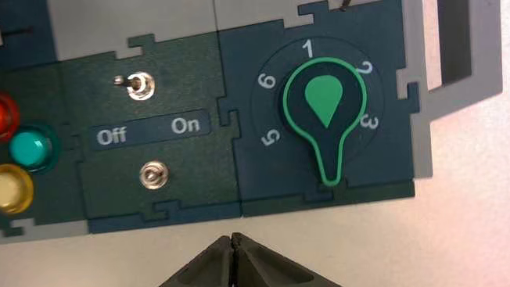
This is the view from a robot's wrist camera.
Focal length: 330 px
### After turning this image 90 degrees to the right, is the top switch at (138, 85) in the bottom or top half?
Top.

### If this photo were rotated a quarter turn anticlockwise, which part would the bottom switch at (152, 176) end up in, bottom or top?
Bottom.

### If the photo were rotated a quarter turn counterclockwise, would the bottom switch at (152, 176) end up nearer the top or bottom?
Bottom.

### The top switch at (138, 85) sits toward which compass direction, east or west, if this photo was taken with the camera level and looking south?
East.

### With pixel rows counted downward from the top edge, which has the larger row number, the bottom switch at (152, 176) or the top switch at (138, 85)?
The bottom switch.

